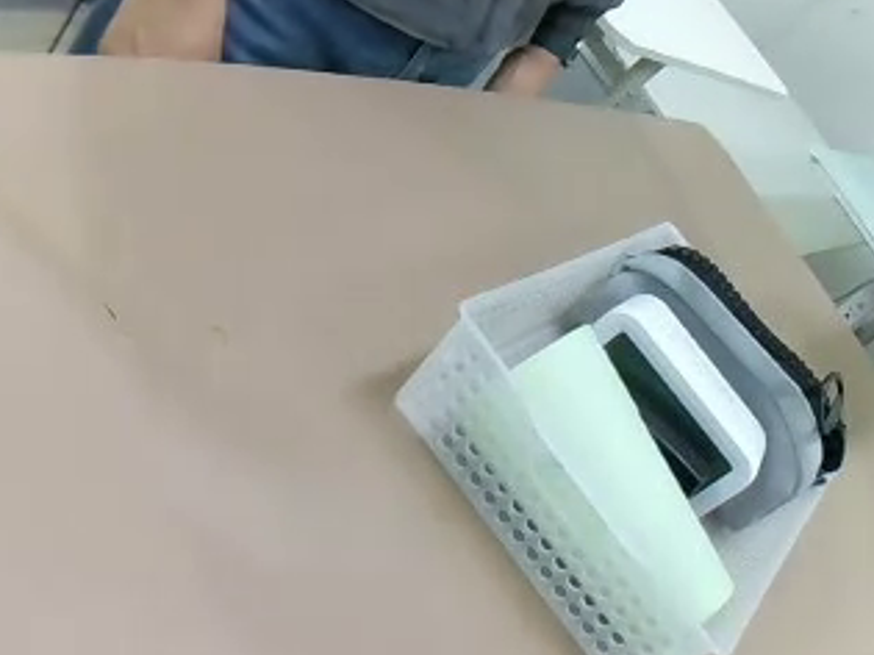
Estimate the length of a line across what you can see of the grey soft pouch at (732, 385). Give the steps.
Physical size ≈ 18.1 cm
Edges: (645, 254), (802, 490)
Size in pixels = √((802 - 645)² + (490 - 254)²) = 283 px
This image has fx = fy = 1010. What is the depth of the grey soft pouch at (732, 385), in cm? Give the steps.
Distance from the camera = focal length × physical size / size in pixels = 1010 × 18.1 / 283 = 64.6 cm
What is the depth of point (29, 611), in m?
0.320
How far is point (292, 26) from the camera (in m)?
0.686
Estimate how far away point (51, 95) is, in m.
0.456
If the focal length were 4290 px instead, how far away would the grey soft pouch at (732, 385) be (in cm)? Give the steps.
Distance from the camera = focal length × physical size / size in pixels = 4290 × 18.1 / 283 = 274.4 cm
